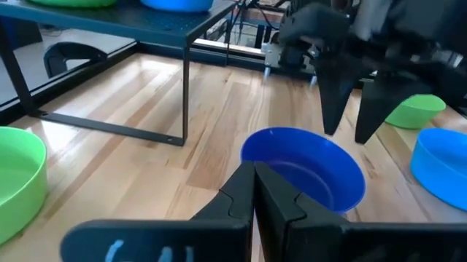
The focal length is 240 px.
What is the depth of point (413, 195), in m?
0.28
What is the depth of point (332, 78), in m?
0.23
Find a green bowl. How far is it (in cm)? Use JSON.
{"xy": [23, 152], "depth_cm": 21.8}
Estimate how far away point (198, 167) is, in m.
0.27
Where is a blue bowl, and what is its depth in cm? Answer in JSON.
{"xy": [438, 163], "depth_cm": 25.8}
